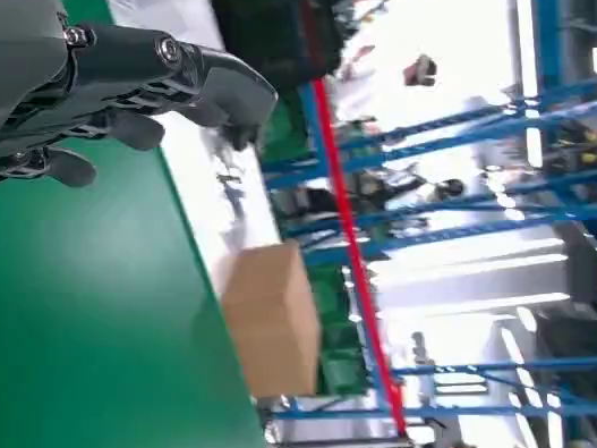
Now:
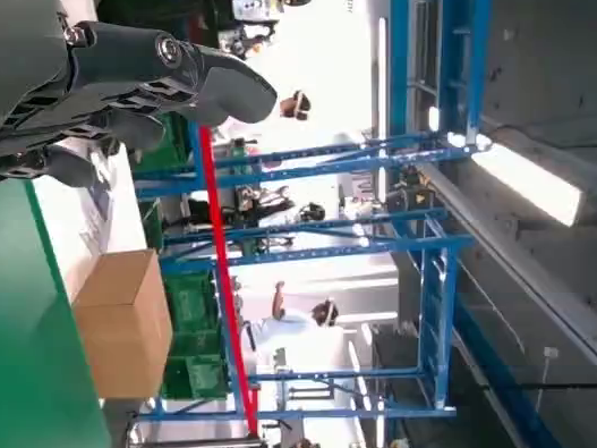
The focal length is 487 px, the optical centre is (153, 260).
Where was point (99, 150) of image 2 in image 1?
[227, 146]
